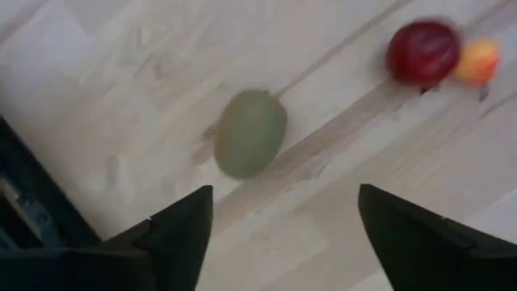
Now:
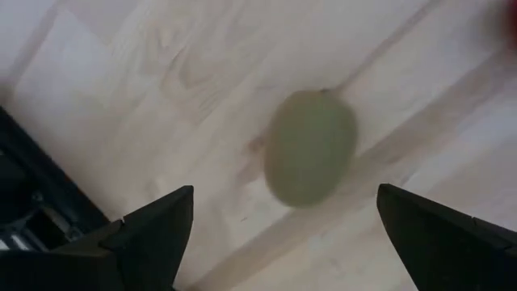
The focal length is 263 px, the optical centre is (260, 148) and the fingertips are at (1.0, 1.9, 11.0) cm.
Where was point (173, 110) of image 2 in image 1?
[143, 97]
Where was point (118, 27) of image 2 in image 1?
[104, 23]
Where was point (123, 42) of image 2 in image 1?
[106, 35]
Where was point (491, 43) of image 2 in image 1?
[382, 74]
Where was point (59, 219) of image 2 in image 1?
[12, 186]
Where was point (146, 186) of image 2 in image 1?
[106, 162]
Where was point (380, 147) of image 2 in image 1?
[305, 142]
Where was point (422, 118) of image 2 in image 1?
[335, 124]
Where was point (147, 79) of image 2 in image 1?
[123, 69]
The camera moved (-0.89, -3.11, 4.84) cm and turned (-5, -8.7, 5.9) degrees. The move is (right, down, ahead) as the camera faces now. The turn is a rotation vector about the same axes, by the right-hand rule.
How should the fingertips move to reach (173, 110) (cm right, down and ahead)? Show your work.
In image 1: (143, 97)
Lens distortion: small
Without the rotation = (143, 97) rotated by (5, 8.7, -5.9) degrees = (181, 86)
Shift in y = 86 - 110 = -24 px
Pixels from centre = 86 - 148 = -62 px
Depth = (focal length * move down - pixels from centre * move ahead) / shift = (263 * (-3.11) - (-62) * 4.84) / (-24) = (-817.93 - (-300.08)) / (-24) = -517.85 / (-24) = 21.6 cm
Right of the camera = (x - centre x) * depth / focal length = (173 - 260) * 21.6 / 263 = -7.1 cm
Down from the camera = (y - centre y) * depth / focal length = (110 - 148) * 21.6 / 263 = -3.1 cm
From the fingertips = (right, down, depth) - fingertips = (-7.1, -3.1, 21.6) - (1.0, 1.9, 11.0) = (-8.1, -5.0, 10.6) cm
Would the fingertips close on that exact spot? no
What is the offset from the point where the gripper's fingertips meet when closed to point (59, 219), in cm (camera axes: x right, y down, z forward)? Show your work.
In image 1: (12, 186)
Lens distortion: small
Without the rotation = (12, 186) rotated by (5, 8.7, -5.9) degrees = (84, 180)
Shift in y = 180 - 219 = -39 px
Pixels from centre = 180 - 148 = 32 px
Depth = (focal length * move down - pixels from centre * move ahead) / shift = (263 * (-3.11) - 32 * 4.84) / (-39) = (-817.93 - 154.88) / (-39) = -972.81 / (-39) = 24.9 cm
Right of the camera ~ -19.4 cm
Down from the camera ~ 6.9 cm
From the fingertips = (right, down, depth) - fingertips = (-19.4, 6.9, 24.9) - (1.0, 1.9, 11.0) = (-20.4, 5.0, 13.9) cm
Would the fingertips close on that exact spot? no
